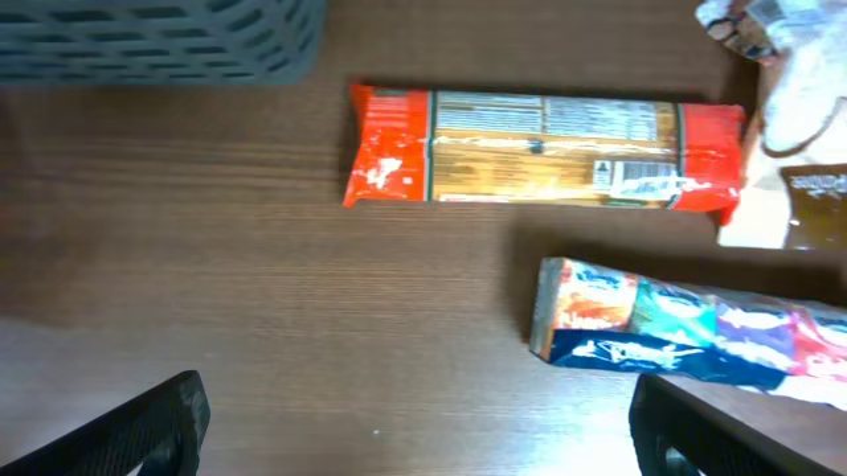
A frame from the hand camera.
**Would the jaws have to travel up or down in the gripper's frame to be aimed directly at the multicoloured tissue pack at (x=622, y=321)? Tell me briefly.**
It's down.

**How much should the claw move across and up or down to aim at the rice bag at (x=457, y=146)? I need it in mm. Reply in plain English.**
25 millimetres right and 3 millimetres up to line up with the rice bag at (x=457, y=146).

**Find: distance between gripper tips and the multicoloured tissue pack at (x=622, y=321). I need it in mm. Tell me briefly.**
227 millimetres.

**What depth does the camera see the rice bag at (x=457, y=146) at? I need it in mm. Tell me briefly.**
Its depth is about 308 millimetres.

